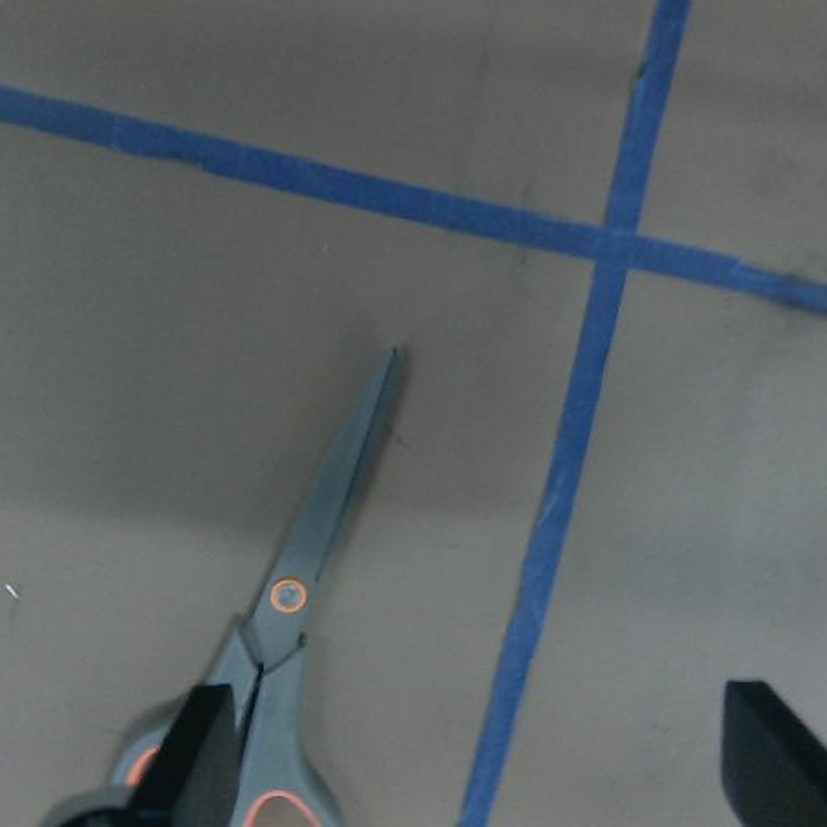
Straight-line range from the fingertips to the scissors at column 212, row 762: 2.1 in.
